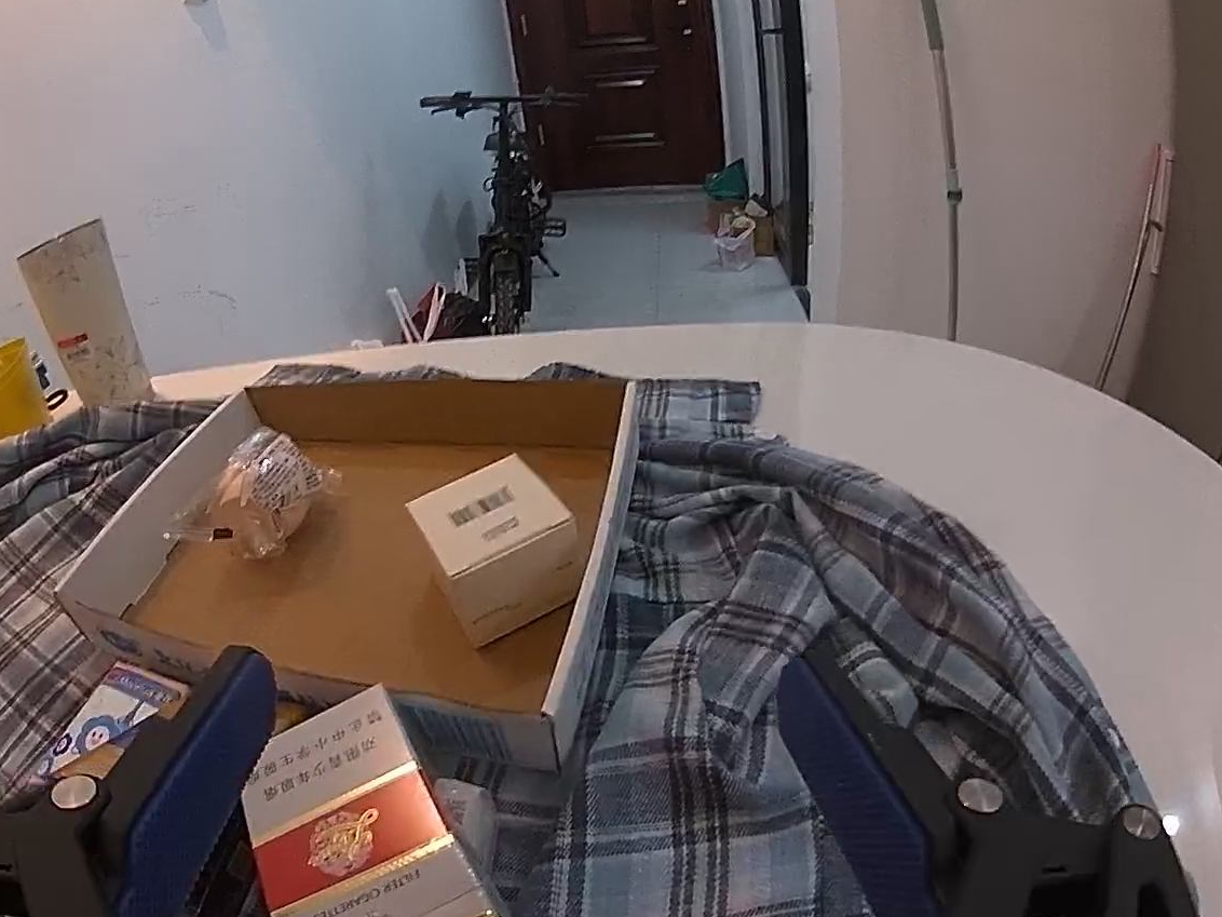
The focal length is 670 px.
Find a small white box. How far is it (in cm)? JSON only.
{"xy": [498, 543], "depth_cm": 23.6}
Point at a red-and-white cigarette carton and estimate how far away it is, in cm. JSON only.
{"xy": [368, 851], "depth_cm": 14.4}
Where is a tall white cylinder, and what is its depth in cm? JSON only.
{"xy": [82, 311], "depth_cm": 43.6}
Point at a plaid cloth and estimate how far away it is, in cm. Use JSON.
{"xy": [751, 570], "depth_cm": 23.9}
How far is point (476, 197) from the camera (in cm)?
290.1
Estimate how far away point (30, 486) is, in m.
0.352
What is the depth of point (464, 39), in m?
2.633
